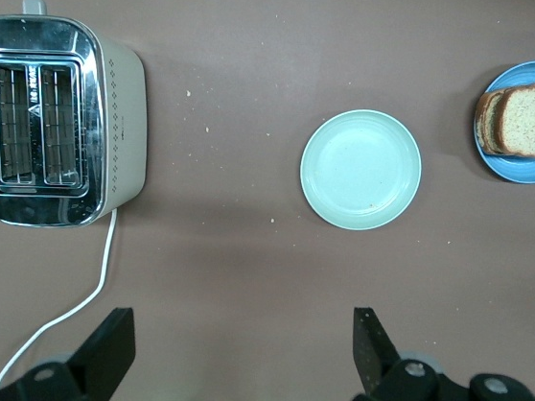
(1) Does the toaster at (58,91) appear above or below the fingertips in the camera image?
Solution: above
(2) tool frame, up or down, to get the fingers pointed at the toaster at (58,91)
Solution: up
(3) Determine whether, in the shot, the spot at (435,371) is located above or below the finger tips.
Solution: below
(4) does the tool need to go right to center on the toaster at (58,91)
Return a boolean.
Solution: false
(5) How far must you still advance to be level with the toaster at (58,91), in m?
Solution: approximately 0.291 m
